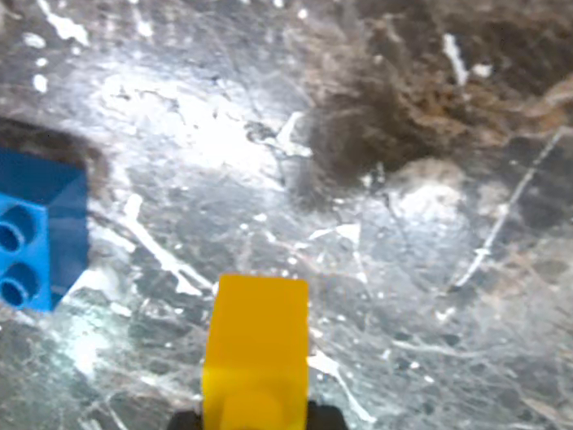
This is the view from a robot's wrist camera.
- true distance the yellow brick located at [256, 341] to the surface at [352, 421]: 93 millimeters
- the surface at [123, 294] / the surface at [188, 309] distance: 20 millimeters
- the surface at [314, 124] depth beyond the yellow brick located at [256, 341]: 39 millimeters
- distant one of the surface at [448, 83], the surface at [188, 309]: The surface at [188, 309]
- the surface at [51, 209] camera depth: 134 millimeters
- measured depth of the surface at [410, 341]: 151 millimeters
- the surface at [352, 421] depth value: 169 millimeters
